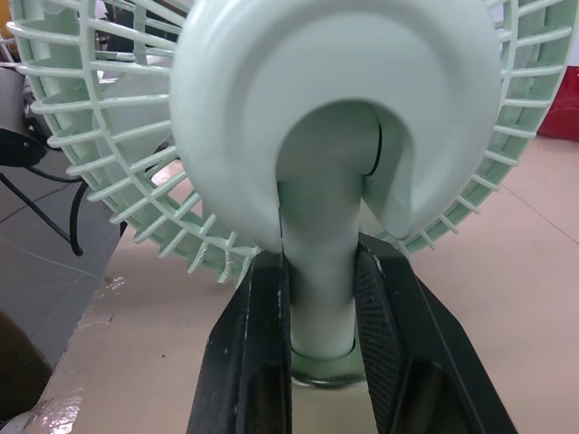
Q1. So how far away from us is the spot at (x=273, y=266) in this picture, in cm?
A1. 7.2 cm

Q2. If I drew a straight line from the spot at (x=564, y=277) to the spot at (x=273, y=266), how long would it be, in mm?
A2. 263 mm

